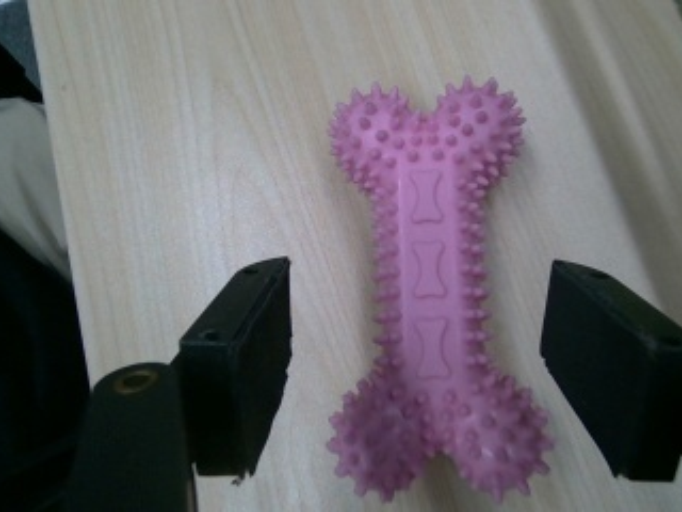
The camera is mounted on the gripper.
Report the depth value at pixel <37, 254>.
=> 10.8 inches.
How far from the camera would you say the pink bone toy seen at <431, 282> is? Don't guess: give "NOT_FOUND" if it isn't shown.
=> 4.8 inches.
